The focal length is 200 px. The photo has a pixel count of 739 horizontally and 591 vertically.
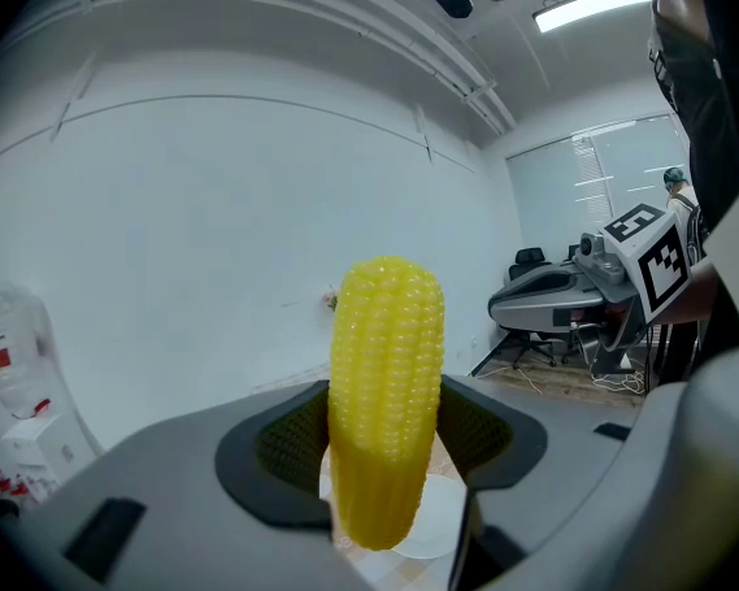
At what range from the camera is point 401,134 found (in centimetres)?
130.7

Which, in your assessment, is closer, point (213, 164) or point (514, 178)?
point (213, 164)

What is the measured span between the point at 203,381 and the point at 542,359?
8.513 feet

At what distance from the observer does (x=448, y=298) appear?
1.501 m

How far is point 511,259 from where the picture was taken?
7.137 feet

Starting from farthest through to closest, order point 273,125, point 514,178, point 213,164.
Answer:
point 514,178, point 273,125, point 213,164

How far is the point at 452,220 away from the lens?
159.3 cm

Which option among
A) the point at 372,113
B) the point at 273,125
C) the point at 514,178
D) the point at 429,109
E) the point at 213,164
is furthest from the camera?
the point at 514,178

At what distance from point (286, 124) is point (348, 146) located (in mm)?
402

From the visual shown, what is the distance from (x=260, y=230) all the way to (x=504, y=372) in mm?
2233

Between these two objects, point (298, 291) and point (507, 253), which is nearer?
point (298, 291)

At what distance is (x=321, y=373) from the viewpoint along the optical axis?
0.874 meters

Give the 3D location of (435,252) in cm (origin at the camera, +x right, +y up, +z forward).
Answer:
(50.7, 32.8, 143.1)

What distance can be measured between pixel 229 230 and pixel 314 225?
1.282 feet

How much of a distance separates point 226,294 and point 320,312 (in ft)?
1.333

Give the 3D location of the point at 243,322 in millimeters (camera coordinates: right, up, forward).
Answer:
(-502, -111, 708)

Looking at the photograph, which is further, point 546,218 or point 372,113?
point 546,218

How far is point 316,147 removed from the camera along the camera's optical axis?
0.933m

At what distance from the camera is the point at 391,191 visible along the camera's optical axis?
1.215m

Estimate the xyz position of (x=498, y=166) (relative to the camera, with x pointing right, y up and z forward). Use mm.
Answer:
(1661, 1666, 1970)

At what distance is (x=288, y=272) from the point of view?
2.726 ft

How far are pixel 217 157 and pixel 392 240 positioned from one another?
40.71 inches

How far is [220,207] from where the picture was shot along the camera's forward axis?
0.664m
